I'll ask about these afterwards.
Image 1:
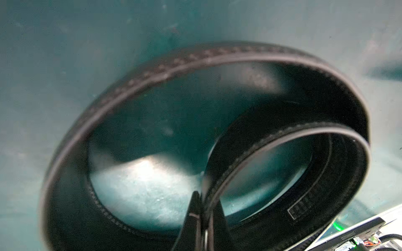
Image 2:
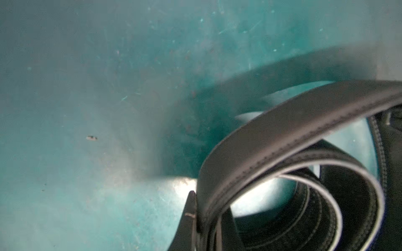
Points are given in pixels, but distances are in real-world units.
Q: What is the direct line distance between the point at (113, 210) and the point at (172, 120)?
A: roughly 85 millimeters
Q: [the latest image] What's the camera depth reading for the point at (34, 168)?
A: roughly 102 millimeters
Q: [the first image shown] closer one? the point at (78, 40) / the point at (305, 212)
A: the point at (78, 40)
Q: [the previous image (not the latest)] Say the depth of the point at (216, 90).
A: roughly 80 millimeters
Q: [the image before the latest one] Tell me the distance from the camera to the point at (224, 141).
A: roughly 92 millimeters
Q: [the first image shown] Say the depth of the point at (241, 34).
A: roughly 69 millimeters
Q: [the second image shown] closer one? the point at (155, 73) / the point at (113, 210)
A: the point at (155, 73)
